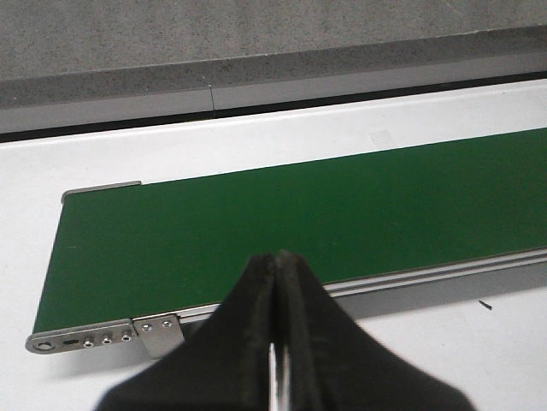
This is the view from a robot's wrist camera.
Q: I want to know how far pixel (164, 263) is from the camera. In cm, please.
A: Estimated at 36.3 centimetres.
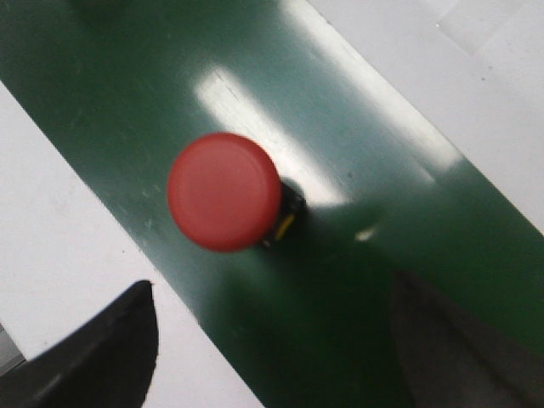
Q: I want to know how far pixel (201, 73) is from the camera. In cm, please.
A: Estimated at 21.5 centimetres.
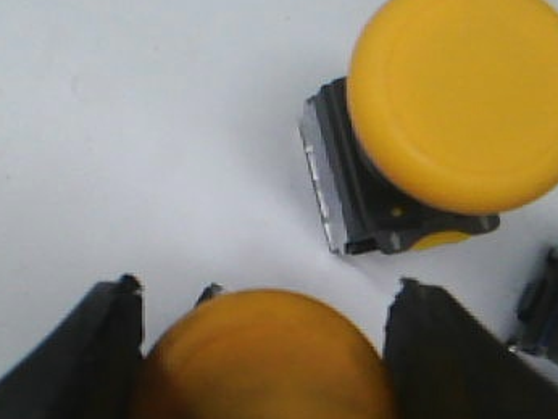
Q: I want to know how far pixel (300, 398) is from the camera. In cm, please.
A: Estimated at 11.0 centimetres.
